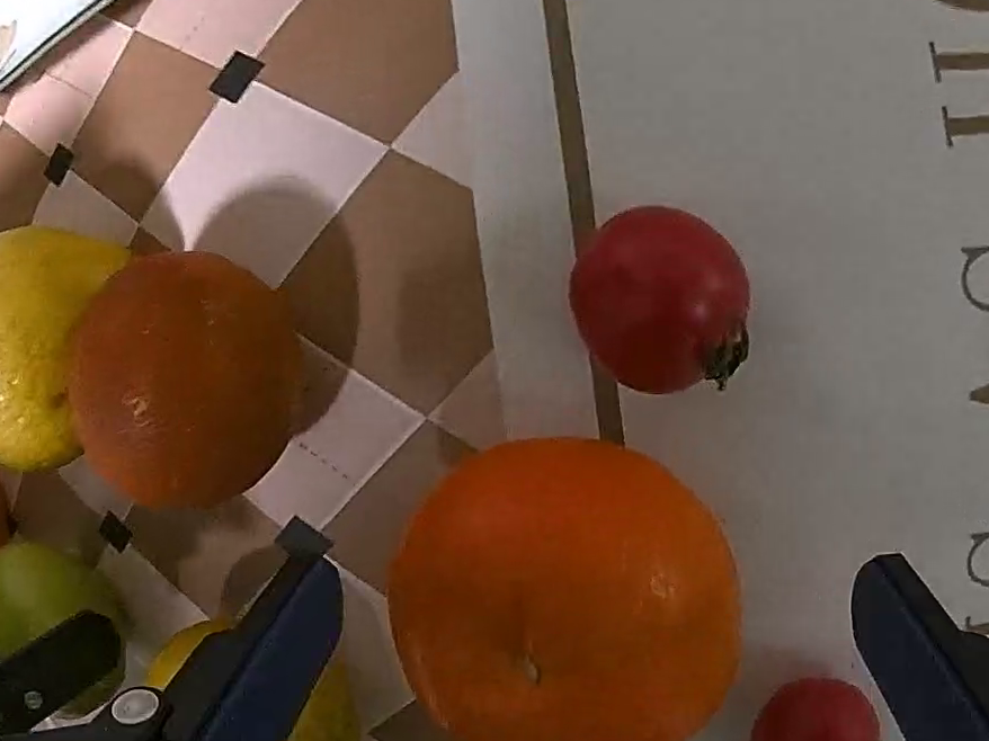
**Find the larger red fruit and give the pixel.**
(x=657, y=294)

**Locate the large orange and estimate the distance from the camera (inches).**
(x=560, y=603), 4 in

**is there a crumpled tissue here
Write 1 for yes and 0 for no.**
0

